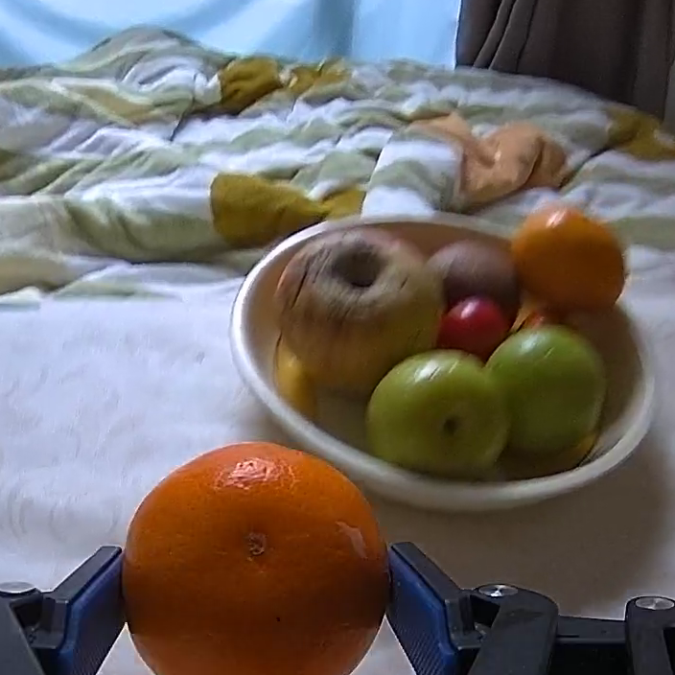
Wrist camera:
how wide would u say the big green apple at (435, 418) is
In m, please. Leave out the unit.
0.051
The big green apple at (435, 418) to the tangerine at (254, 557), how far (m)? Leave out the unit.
0.143
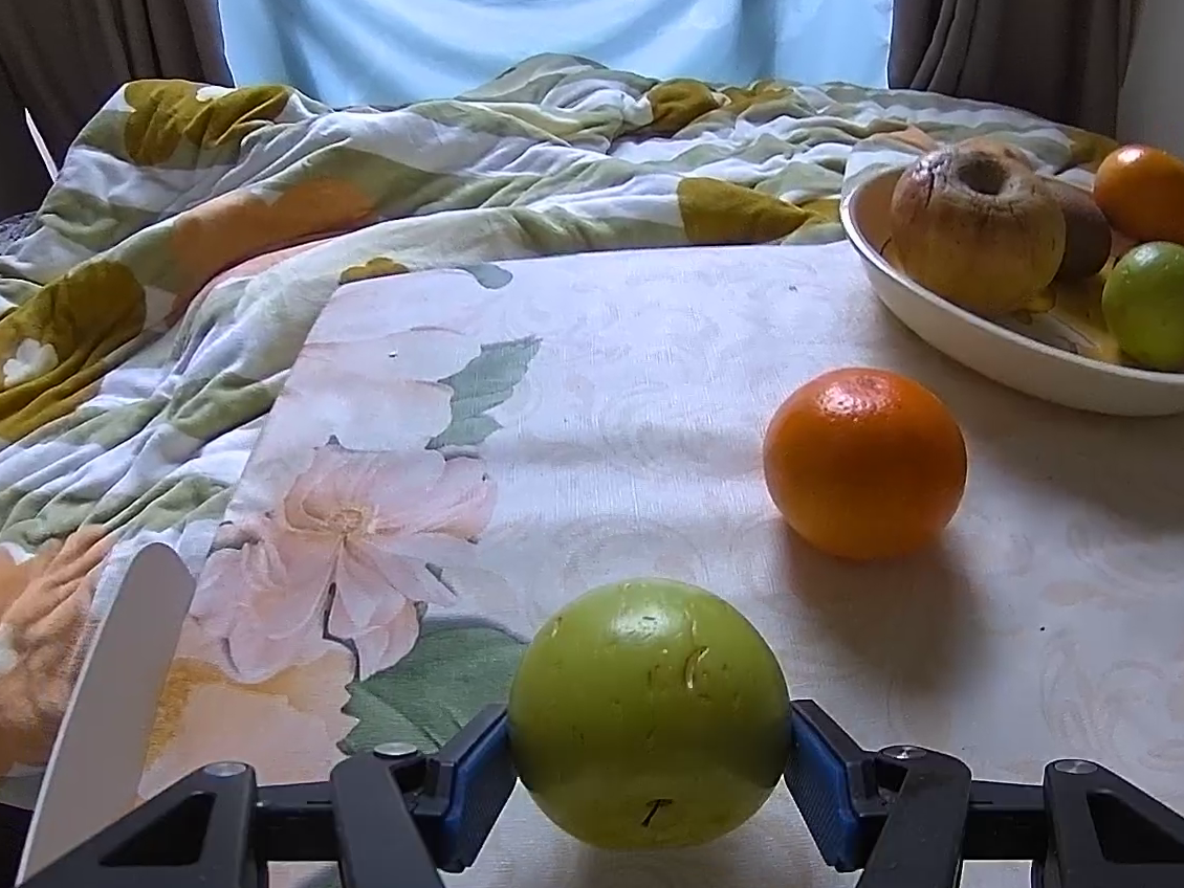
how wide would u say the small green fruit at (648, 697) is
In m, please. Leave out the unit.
0.047
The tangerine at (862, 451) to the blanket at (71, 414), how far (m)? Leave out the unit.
0.763
